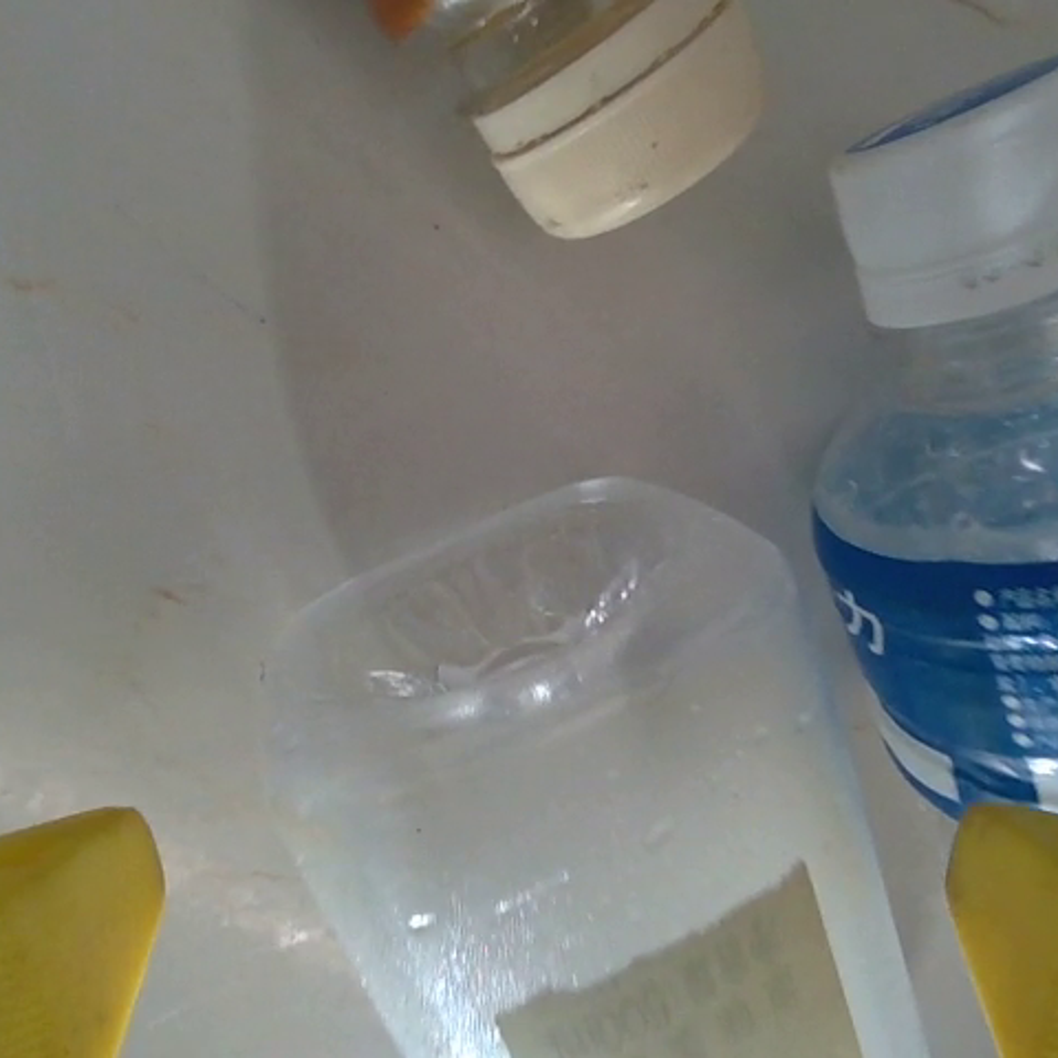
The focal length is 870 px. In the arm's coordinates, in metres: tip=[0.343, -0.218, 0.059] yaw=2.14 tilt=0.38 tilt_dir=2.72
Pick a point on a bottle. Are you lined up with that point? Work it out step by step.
Bottle: pixel (1028, 505)
Going straight down, the gripper lands at: (551, 850)
Gap right in the picture ≈ 0.051 m
Gap up in the picture ≈ 0.035 m
Picture right, in the arm's axes = (cos(yaw), sin(yaw)) = (cos(2.14), sin(2.14)) = (-0.539, 0.842)
Picture up, in the arm's axes = (-sin(yaw), cos(yaw)) = (-0.842, -0.539)
Move = gap right * picture right + gap up * picture up = 0.051 * (-0.539, 0.842) + 0.035 * (-0.842, -0.539) = (-0.057, 0.024) m
Goal = tip + move = (0.343, -0.218) + (-0.057, 0.024) = (0.286, -0.194) m
Distance to move = sqrt((-0.057)^2 + 0.024^2) = 0.062 m
Lined up (within 0.02 m)? 0.062 >= 0.02, so no
